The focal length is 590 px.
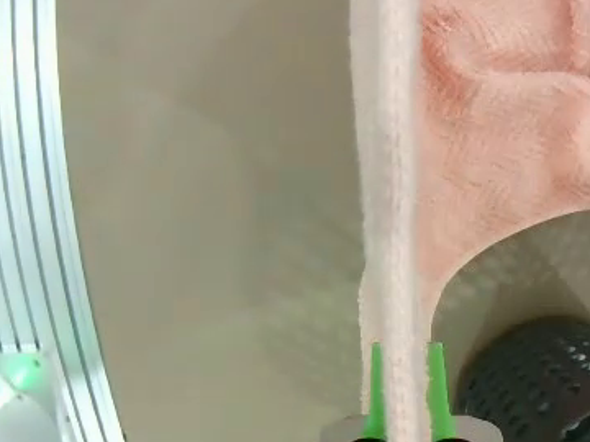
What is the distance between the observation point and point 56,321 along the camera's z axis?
69.0 centimetres

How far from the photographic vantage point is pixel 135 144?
20.03 inches

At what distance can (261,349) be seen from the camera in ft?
1.79

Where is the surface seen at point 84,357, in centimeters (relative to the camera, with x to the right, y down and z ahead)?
(-26.7, 16.7, 69.9)

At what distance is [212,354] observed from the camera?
54.7 cm

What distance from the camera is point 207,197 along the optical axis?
517mm

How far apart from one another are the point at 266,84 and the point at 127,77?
0.12m

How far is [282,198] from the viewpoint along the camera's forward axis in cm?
51.6

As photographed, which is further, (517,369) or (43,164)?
(43,164)

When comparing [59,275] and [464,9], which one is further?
[59,275]

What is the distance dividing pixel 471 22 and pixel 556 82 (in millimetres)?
88

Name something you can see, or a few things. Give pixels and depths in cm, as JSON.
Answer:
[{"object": "basket", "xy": [580, 392], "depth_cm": 35.2}, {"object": "towel", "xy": [531, 41], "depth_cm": 45.9}]

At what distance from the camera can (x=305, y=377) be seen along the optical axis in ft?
1.81

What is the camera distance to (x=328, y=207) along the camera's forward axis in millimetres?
516

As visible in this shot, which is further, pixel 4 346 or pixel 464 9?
pixel 4 346

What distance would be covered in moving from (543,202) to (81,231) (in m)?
0.41

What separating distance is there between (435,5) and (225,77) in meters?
0.19

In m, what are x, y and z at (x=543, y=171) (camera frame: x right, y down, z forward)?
(0.209, -0.043, 0.472)
